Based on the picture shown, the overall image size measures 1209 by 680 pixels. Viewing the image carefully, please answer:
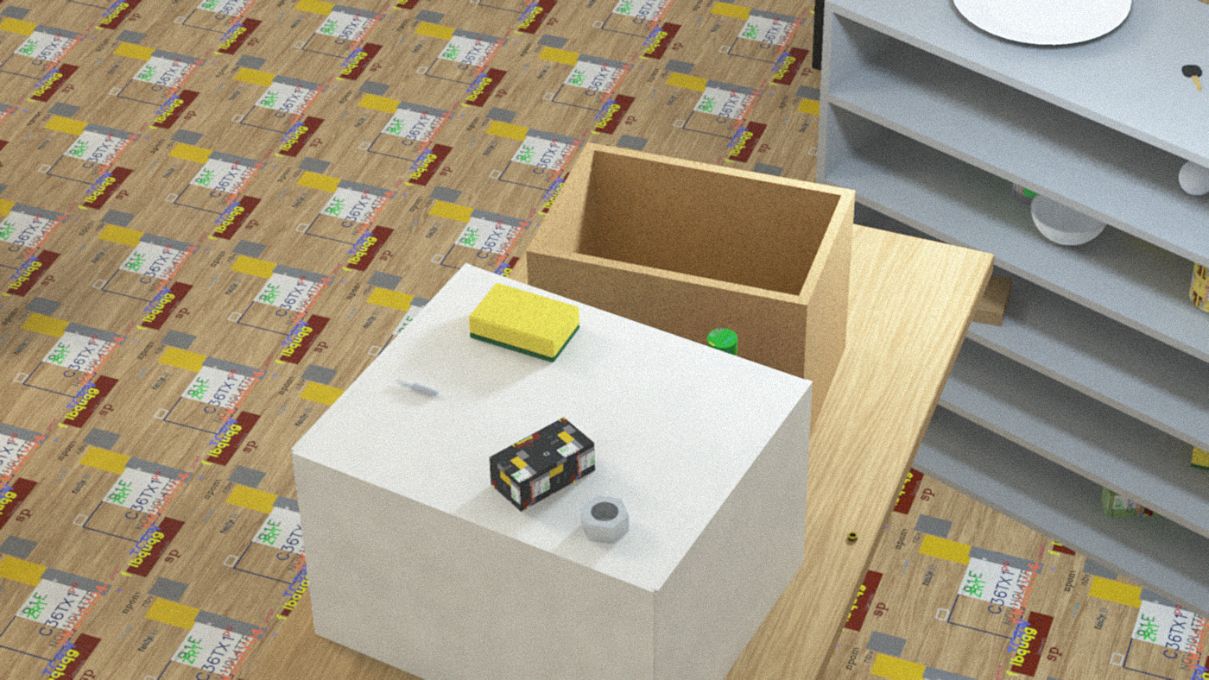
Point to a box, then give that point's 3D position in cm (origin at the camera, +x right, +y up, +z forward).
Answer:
(542, 463), at (-5.6, -11.2, 229.3)

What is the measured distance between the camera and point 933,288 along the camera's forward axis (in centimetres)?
291.9

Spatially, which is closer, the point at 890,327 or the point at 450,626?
the point at 450,626

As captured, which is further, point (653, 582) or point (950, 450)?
point (950, 450)

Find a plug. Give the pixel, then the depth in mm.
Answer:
(420, 387), 2420 mm

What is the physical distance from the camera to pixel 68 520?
3.769 metres

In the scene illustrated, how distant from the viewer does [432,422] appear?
2.392m

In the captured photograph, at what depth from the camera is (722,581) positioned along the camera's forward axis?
2.371m

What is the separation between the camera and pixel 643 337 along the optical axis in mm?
2481

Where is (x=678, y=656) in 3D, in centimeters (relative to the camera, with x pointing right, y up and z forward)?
(6.8, -29.0, 232.5)

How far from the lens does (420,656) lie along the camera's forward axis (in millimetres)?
2455

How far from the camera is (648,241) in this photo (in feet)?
9.251

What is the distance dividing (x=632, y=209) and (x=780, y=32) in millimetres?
2004

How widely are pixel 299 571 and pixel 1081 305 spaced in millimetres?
1190

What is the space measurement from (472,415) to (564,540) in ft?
0.624

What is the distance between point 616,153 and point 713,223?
132mm

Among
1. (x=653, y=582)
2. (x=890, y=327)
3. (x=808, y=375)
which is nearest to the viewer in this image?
(x=653, y=582)

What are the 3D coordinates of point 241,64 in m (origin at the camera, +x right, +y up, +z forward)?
(-0.669, 0.508, 4.679)

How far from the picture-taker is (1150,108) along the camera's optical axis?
10.618 ft
